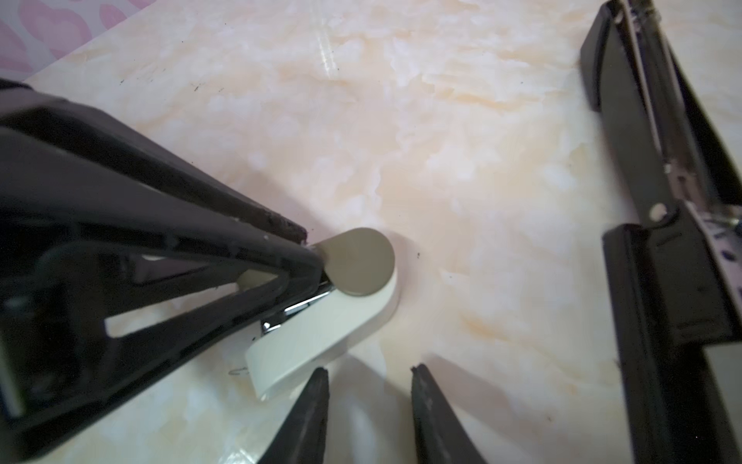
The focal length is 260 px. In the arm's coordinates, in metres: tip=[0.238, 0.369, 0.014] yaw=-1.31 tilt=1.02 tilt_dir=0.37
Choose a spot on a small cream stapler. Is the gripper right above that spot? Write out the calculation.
Small cream stapler: at (321, 329)
Going straight down, the gripper lands at: (369, 382)
Error right in the picture ~ -0.013 m
Error up in the picture ~ 0.014 m
Picture right, in the arm's axes = (cos(yaw), sin(yaw)) = (cos(-1.31), sin(-1.31)) = (0.258, -0.966)
Picture up, in the arm's axes = (-sin(yaw), cos(yaw)) = (0.966, 0.258)
Move = error right * picture right + error up * picture up = -0.013 * (0.258, -0.966) + 0.014 * (0.966, 0.258) = (0.010, 0.016) m
Goal = tip + move = (0.238, 0.369) + (0.010, 0.016) = (0.248, 0.385) m
Length of the move = sqrt(0.010**2 + 0.016**2) = 0.019 m
Lined up (within 0.02 m)? 0.019 < 0.02, so yes
